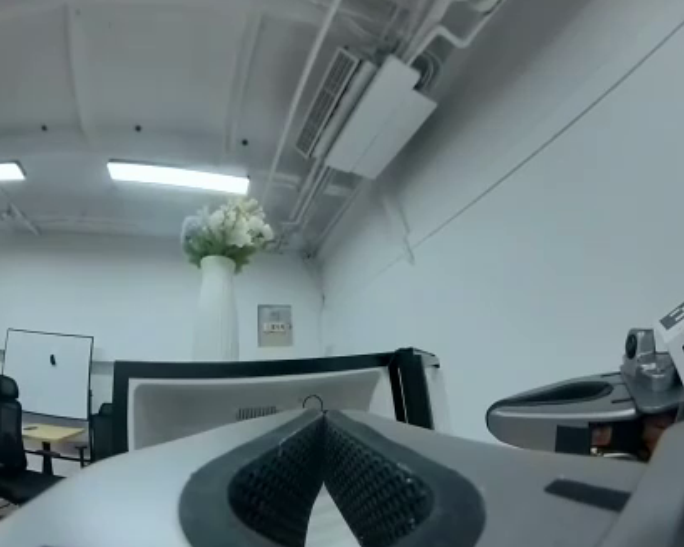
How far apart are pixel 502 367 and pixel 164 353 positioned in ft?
9.892

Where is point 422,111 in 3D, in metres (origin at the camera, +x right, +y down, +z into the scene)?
(0.610, -1.207, 1.692)

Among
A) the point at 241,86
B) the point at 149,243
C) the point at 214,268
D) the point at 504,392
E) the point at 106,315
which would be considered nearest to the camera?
the point at 214,268

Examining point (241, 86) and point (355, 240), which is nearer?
point (241, 86)

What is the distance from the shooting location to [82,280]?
81.39 inches

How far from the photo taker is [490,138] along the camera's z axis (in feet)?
5.010

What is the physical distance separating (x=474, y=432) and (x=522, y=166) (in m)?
1.677

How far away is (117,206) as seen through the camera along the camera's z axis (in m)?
2.234

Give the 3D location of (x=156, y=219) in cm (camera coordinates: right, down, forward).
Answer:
(-221.8, -67.9, 256.4)

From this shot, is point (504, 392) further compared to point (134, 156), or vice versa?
point (134, 156)

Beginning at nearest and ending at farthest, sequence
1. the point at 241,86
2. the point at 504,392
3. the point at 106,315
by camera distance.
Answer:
1. the point at 504,392
2. the point at 241,86
3. the point at 106,315

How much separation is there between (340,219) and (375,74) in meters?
1.892

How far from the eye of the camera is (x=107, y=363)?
192.9 centimetres

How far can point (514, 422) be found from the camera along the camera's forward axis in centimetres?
15.1

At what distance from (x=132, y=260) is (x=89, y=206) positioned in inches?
33.02

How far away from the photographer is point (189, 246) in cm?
51.6

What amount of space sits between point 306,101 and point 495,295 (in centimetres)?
201.3

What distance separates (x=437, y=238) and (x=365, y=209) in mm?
1086

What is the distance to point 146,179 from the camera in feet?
5.672

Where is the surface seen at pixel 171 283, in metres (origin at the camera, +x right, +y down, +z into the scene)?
(-2.011, 0.100, 2.600)

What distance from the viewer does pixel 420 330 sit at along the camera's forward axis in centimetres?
192.0

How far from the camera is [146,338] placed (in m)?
2.211

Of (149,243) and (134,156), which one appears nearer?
(134,156)
